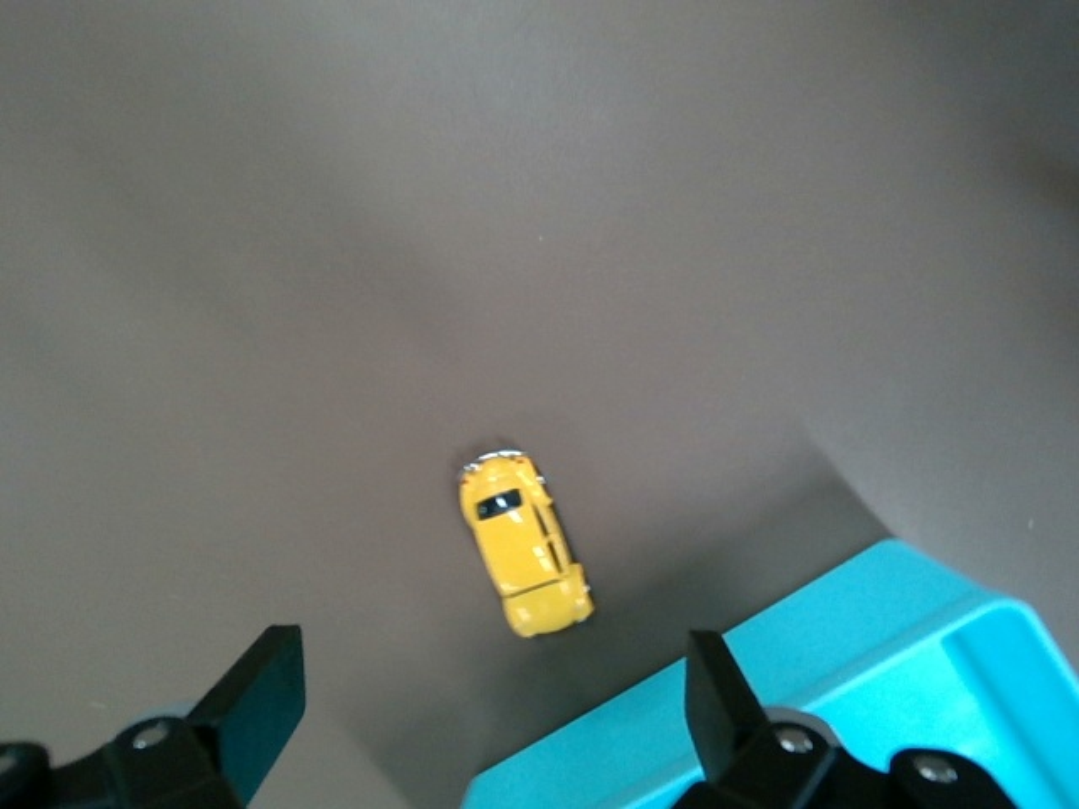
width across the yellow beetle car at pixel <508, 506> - 1.8 inches
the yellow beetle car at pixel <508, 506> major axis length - 4.2 inches
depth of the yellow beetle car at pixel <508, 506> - 13.8 inches
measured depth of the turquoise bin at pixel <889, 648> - 11.1 inches
